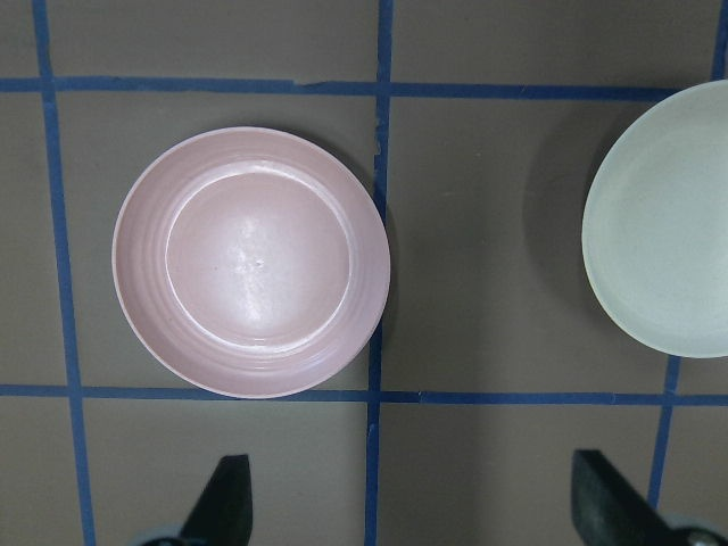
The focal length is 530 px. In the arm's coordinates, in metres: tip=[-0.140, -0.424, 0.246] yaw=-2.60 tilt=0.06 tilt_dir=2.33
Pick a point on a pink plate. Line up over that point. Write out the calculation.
Pink plate: at (251, 253)
Spot straight below the gripper: (381, 295)
Offset right in the picture ≈ -0.099 m
Offset up in the picture ≈ 0.033 m
Picture right, in the arm's axes = (cos(yaw), sin(yaw)) = (cos(-2.60), sin(-2.60)) = (-0.857, -0.516)
Picture up, in the arm's axes = (-sin(yaw), cos(yaw)) = (0.516, -0.857)
Move = offset right × picture right + offset up × picture up = -0.099 × (-0.857, -0.516) + 0.033 × (0.516, -0.857) = (0.102, 0.023) m
New position = tip + move = (-0.140, -0.424) + (0.102, 0.023) = (-0.038, -0.401) m
Distance to move = √(0.102² + 0.023²) = 0.105 m
Lined up before the move (within 0.02 m)? 0.105 ≥ 0.02, so no
